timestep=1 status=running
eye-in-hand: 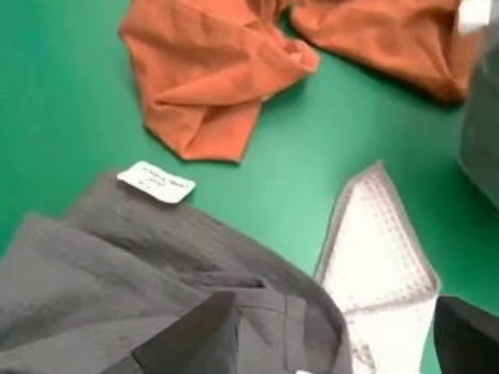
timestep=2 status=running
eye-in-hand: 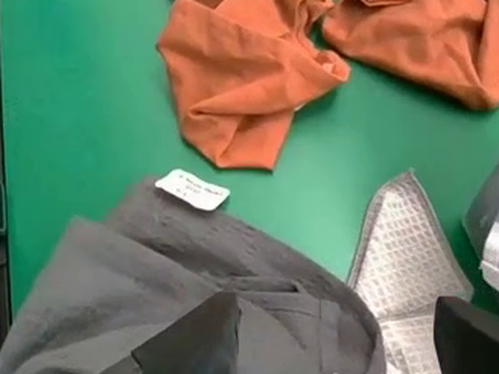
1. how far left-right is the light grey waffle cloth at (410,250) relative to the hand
I'd say 8.2 cm right.
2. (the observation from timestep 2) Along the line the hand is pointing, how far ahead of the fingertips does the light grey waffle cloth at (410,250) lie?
Close to 25.3 cm.
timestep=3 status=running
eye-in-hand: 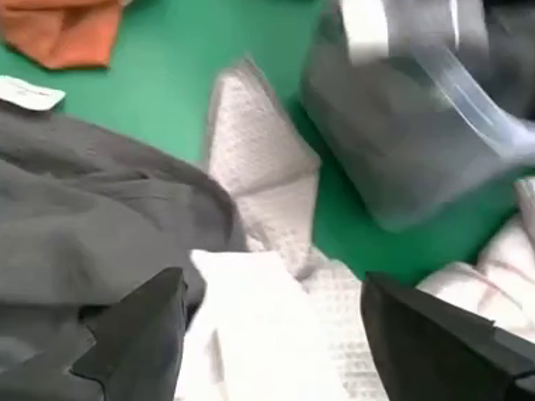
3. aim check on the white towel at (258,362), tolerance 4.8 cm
no
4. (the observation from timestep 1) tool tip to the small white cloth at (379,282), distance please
About 25.9 cm from the small white cloth at (379,282).
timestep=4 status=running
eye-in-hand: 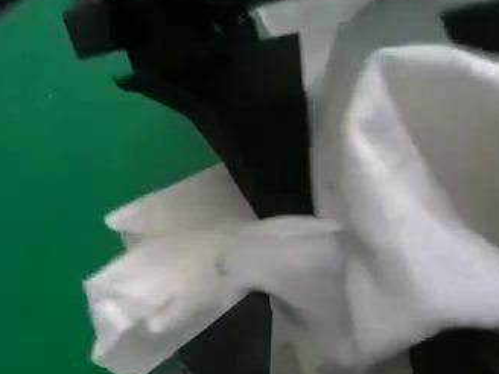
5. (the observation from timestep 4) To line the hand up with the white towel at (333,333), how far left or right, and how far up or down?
I'd say 0.0 cm left and 0.7 cm down.
